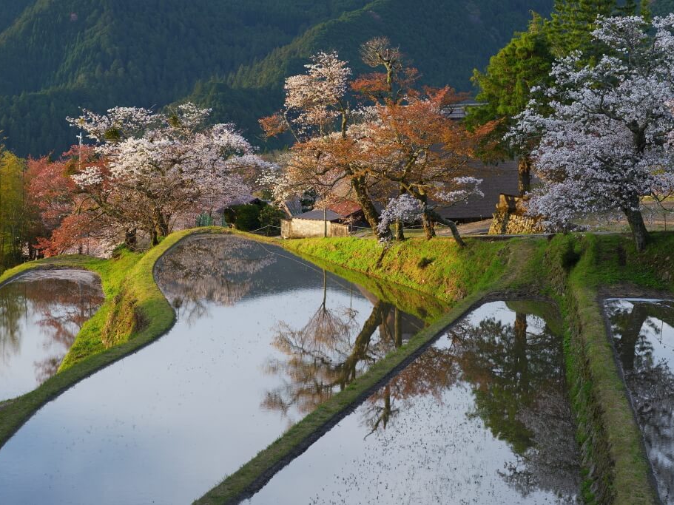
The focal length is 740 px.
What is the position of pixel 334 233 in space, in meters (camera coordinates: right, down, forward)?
(-0.15, -0.99, 37.94)

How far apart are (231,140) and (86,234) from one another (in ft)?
28.0

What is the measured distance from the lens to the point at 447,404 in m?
12.5

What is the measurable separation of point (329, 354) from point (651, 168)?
8634mm

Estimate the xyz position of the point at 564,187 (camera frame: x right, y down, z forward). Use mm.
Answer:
(5593, -1598, 18163)

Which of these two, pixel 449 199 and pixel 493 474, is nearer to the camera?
pixel 493 474

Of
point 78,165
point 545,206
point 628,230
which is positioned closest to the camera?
point 545,206

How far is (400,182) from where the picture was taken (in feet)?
85.6

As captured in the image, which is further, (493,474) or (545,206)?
(545,206)

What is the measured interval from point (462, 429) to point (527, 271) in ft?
33.3

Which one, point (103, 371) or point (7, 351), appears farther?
point (7, 351)

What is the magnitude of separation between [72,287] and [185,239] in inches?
318

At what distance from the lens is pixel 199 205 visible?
124 feet

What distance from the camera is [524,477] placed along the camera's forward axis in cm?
959

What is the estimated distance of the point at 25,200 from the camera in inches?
1517

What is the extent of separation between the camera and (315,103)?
1383 inches

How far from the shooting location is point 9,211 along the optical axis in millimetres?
36963

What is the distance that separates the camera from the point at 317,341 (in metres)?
18.3

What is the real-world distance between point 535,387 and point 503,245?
401 inches

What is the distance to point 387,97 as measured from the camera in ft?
90.0

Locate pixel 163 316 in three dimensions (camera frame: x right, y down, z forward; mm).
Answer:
(-4659, 1705, 19851)

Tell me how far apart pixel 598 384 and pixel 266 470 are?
5185mm

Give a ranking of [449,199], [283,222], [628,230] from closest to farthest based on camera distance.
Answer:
[628,230], [449,199], [283,222]
